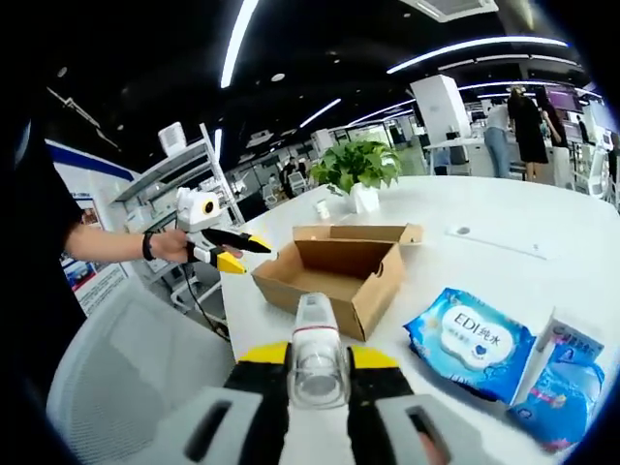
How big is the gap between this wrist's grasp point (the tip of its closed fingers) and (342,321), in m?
0.176

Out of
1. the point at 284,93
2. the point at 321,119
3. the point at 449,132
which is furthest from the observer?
the point at 321,119

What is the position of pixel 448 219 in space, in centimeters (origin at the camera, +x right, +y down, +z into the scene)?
(38.4, -8.9, 51.6)

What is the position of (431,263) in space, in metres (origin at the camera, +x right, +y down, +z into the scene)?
(0.239, 0.031, 0.387)

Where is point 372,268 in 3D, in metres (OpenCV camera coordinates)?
(0.109, 0.040, 0.405)

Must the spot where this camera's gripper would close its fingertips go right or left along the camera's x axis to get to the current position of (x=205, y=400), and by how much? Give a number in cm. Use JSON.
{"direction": "left", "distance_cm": 4.9}

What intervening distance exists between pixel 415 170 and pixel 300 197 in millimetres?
4193

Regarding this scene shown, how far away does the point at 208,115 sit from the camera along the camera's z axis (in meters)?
2.779

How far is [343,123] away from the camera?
17.843 ft

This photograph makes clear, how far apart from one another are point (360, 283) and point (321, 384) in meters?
0.358

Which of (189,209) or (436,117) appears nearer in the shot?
(189,209)

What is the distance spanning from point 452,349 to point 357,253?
0.884 ft

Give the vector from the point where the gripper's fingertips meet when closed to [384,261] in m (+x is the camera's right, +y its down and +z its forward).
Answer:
(0.090, -0.037, 0.178)

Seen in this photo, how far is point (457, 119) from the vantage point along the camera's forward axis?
333.3cm

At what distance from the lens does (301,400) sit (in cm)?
7.2

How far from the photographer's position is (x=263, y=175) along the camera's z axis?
225.57 inches

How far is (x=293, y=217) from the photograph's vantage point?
1194 mm

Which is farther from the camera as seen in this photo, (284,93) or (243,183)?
(243,183)

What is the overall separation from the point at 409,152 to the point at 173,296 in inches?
244.11

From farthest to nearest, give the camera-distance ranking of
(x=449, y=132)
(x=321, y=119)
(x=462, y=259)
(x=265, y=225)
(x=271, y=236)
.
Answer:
(x=321, y=119) → (x=449, y=132) → (x=265, y=225) → (x=271, y=236) → (x=462, y=259)

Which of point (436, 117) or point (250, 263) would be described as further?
point (436, 117)

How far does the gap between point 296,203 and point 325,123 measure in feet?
17.288

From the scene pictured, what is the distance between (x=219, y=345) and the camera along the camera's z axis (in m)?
0.374

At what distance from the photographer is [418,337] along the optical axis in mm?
219

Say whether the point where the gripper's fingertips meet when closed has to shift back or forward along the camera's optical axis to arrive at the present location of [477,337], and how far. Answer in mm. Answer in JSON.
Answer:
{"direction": "forward", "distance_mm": 48}

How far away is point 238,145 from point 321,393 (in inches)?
245.36

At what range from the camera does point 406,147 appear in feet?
16.906
